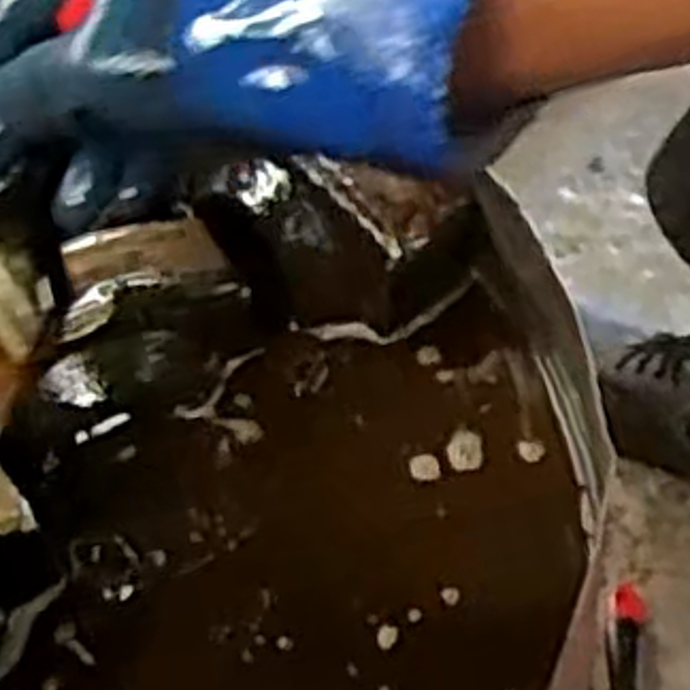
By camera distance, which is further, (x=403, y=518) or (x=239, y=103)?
(x=403, y=518)

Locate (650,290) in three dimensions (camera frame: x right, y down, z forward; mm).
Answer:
(264, -46, 1080)

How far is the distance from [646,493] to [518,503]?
38.6 centimetres

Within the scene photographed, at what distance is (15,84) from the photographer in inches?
17.44

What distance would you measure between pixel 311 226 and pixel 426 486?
13.8 cm

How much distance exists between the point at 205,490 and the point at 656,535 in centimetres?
42.5

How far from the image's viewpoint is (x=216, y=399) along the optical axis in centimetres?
60.4

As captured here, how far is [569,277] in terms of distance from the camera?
1.095m

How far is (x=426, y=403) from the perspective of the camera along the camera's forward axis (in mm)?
595

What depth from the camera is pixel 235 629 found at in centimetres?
52.7

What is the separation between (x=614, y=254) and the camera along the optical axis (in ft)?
3.655

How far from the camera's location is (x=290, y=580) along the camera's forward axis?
0.540 meters

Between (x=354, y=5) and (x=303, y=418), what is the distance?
10.11 inches

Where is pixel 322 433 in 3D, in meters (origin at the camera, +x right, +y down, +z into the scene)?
(-0.010, 0.039, 0.591)

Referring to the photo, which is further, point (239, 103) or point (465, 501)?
point (465, 501)

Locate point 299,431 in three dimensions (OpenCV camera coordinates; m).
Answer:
(-0.020, 0.038, 0.593)

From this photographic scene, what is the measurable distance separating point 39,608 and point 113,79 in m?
0.228

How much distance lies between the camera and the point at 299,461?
581mm

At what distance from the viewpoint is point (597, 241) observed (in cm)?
112.7

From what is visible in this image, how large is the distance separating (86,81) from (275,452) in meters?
0.220
